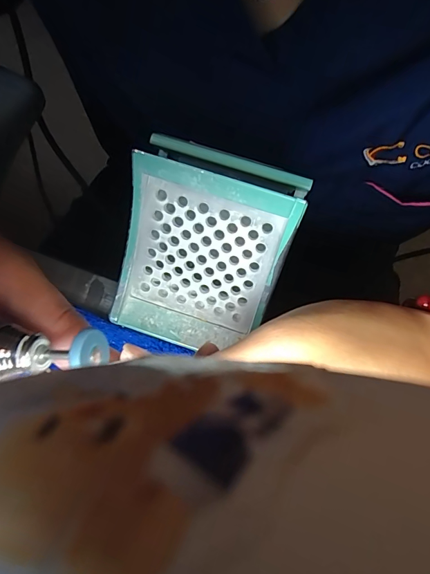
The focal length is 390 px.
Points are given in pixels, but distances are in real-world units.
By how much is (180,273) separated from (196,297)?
0.015 m

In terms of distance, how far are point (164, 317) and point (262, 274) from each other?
0.184 ft

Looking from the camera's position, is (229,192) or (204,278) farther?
(204,278)

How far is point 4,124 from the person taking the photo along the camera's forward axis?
28.3 cm

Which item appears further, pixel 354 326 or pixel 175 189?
pixel 175 189

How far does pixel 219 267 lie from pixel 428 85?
0.144 m

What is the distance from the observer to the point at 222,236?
18.0 centimetres

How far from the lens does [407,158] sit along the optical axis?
0.248m

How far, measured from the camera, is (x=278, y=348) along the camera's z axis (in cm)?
12.5

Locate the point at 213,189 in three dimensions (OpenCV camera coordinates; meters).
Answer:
(-0.001, -0.040, 0.162)

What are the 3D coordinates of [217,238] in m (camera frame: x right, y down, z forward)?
(0.001, -0.023, 0.181)

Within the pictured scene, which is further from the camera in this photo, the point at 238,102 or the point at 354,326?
the point at 238,102

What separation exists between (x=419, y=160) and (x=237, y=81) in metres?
0.125

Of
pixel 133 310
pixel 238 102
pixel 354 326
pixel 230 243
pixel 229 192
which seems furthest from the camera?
pixel 238 102

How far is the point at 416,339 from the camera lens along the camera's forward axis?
131 mm

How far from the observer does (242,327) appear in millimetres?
201

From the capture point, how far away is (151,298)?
204 mm

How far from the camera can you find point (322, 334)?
0.126m

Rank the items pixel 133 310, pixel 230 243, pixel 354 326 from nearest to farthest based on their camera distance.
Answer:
pixel 354 326 < pixel 230 243 < pixel 133 310

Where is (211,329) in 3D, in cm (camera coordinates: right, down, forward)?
(-0.2, 2.2, 20.1)

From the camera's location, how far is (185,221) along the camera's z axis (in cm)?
18.0

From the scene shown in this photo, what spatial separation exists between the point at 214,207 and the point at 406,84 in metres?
0.127

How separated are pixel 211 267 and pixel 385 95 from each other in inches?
5.35
